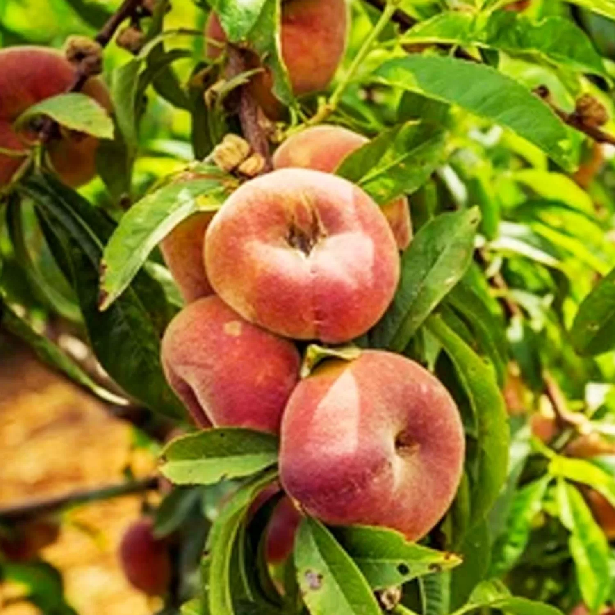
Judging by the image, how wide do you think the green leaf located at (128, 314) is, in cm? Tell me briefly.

2.9 cm wide.

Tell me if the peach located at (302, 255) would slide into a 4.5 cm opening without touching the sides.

No.

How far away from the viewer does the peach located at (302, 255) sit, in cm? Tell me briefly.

Close to 82.3 cm.

